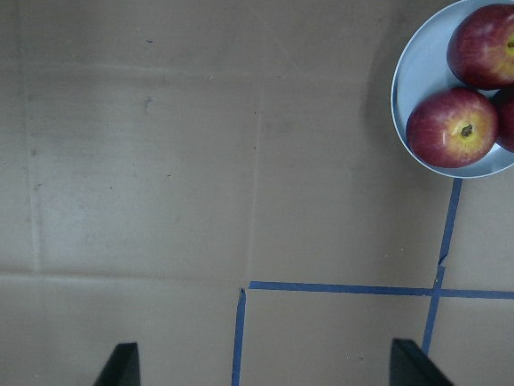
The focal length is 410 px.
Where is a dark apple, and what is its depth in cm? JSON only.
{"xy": [452, 130], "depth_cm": 38.4}
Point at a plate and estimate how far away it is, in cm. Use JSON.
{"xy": [423, 73], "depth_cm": 43.0}
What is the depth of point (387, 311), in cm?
51.0
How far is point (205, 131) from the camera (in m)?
0.450
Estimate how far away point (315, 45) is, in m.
0.429
